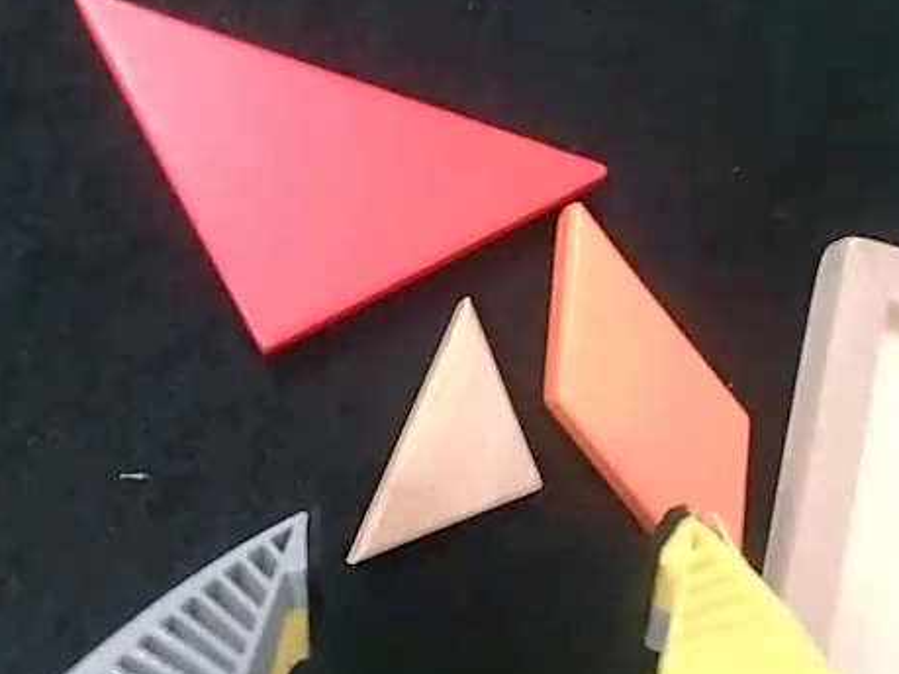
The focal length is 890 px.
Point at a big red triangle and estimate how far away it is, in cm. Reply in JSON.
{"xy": [330, 185], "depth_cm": 15.5}
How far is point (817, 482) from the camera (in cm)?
16.0
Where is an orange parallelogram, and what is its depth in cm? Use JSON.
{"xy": [643, 377], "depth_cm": 15.9}
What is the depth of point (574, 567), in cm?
15.3
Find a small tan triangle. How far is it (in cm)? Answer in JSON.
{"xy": [451, 449], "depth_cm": 15.4}
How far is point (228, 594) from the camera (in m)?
0.112
